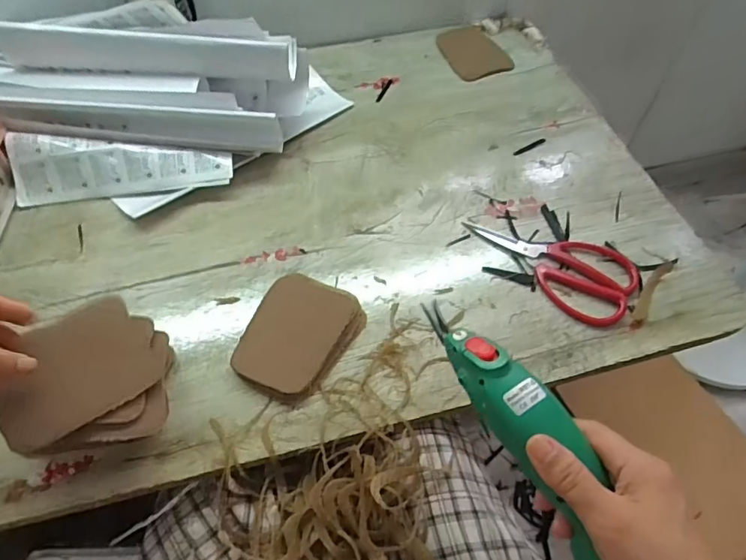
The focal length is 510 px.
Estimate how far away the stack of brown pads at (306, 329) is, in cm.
49.7
